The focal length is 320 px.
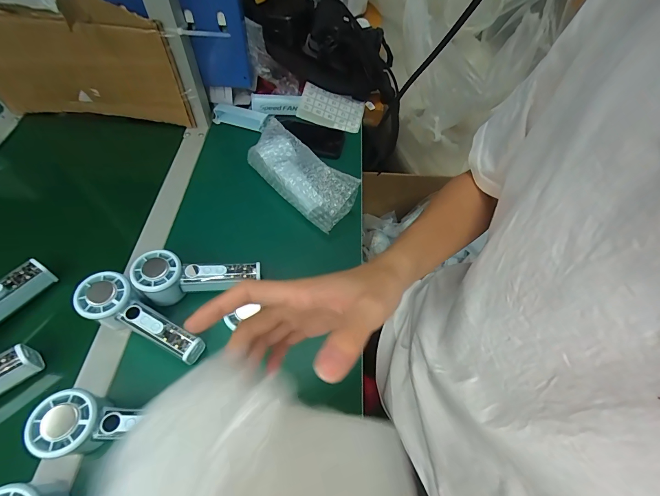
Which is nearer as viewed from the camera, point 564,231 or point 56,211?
point 564,231

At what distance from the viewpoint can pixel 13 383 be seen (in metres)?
0.36

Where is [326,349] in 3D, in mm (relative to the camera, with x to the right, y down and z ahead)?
(-2, 60, 188)

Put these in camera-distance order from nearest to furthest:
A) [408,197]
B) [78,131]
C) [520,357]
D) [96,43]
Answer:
[520,357] → [96,43] → [78,131] → [408,197]

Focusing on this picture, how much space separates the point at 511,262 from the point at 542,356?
7.5 centimetres

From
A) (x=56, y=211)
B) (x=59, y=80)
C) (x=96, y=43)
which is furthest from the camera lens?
(x=56, y=211)

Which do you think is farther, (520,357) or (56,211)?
(56,211)

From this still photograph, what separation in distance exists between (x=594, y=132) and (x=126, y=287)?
1.535 feet

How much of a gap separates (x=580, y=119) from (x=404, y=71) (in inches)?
28.79

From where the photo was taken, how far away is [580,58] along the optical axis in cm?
23.5

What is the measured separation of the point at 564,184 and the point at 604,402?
0.14 m

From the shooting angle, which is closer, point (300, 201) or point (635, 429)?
point (635, 429)

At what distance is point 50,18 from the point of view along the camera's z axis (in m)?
0.45

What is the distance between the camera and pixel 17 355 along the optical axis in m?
0.36

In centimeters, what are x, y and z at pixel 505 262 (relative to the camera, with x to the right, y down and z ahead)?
(15.2, 1.2, 27.7)

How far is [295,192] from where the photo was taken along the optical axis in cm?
49.4

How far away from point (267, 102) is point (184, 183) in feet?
0.74

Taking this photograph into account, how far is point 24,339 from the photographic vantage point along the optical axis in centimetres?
42.4

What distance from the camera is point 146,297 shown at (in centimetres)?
40.5

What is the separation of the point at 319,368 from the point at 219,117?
1.919 feet

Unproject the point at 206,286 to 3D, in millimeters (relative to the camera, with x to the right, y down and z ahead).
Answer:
(-162, 51, 421)

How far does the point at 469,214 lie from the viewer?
0.36 metres

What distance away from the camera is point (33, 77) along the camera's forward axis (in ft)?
1.75
